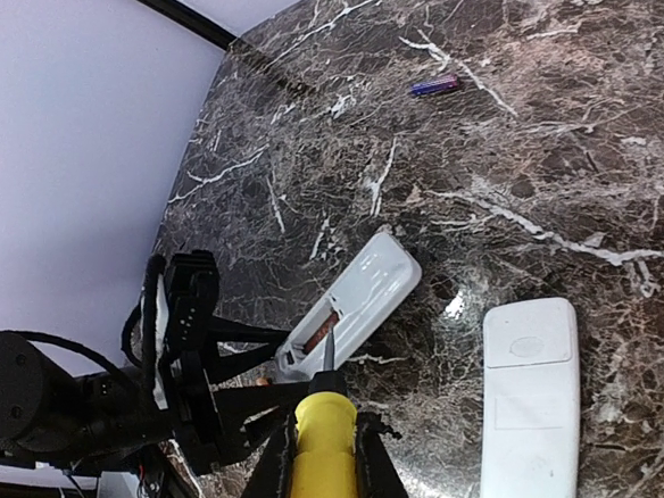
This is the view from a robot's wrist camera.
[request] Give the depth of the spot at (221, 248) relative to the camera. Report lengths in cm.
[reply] 46.6 cm
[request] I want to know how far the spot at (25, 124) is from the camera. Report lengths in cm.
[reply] 49.5 cm
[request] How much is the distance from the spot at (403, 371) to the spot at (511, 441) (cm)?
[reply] 9.4 cm
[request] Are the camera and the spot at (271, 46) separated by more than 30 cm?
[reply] yes
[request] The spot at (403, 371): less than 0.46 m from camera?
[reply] yes
